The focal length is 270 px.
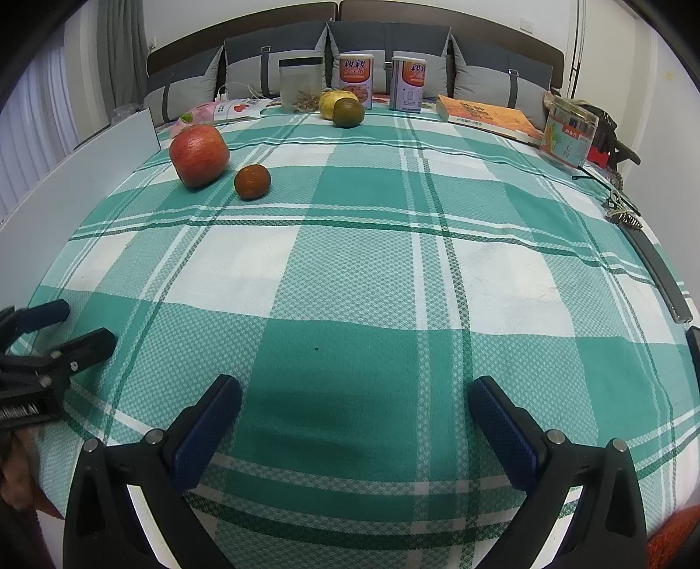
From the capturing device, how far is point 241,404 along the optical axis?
4.02 inches

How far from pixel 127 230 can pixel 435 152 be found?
0.349 meters

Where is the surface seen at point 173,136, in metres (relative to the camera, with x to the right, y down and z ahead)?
(-0.390, -0.354, 0.399)

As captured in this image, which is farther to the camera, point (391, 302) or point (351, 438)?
point (391, 302)

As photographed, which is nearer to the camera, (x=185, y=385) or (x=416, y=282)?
(x=185, y=385)

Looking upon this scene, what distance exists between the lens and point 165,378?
0.347ft

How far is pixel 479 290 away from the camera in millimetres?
142

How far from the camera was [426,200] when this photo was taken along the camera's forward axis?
201 mm

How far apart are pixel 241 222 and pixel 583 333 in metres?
0.247

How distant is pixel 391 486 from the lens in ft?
0.271

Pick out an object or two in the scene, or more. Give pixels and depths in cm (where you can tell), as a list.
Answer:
- green checked cover [350,272]: 15.0 cm
- headboard [502,39]

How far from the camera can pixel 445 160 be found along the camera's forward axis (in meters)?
0.258

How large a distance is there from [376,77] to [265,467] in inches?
53.27

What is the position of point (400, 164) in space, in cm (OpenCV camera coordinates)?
(4.6, -13.8, 24.5)

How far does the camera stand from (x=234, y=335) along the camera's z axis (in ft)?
0.405

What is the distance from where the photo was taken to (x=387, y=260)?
0.156 metres
